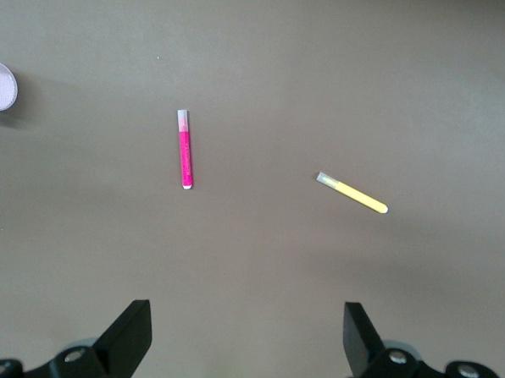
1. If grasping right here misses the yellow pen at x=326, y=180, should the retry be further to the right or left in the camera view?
Right
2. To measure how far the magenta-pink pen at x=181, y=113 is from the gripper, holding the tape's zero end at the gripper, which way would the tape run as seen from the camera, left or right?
Left
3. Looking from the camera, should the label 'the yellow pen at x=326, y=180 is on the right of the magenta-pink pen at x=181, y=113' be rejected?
No
